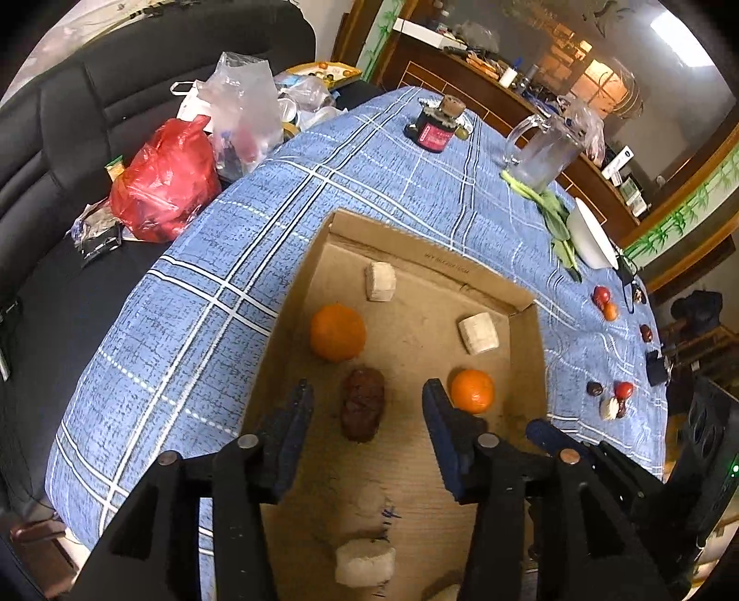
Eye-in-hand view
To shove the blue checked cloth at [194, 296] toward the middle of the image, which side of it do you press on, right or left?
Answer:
Left
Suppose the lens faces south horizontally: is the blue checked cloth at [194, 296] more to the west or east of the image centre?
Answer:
East
